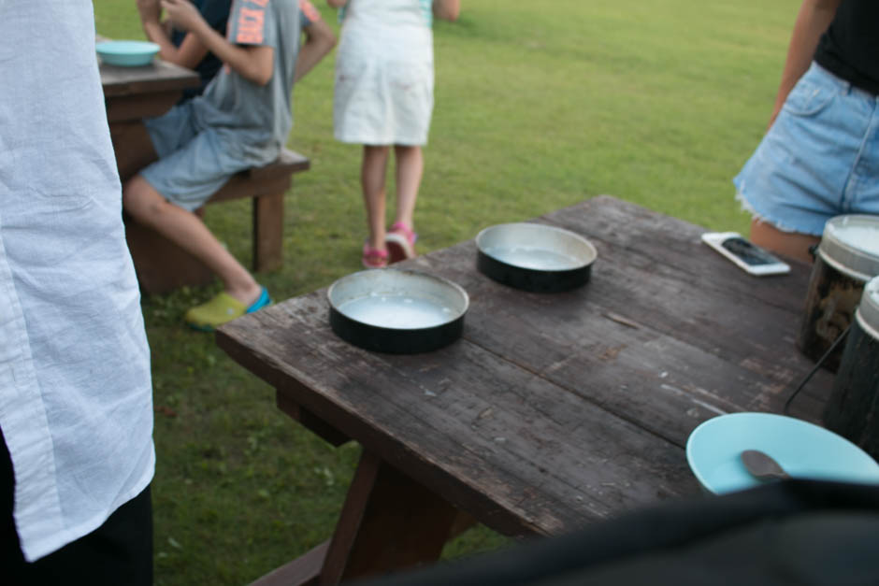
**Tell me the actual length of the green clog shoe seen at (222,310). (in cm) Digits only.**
22

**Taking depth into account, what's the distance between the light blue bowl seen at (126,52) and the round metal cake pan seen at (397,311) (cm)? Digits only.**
138

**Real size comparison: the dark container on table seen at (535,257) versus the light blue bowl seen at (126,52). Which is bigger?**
dark container on table

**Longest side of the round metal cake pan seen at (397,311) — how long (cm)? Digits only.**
21

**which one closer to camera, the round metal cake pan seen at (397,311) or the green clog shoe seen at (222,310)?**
round metal cake pan

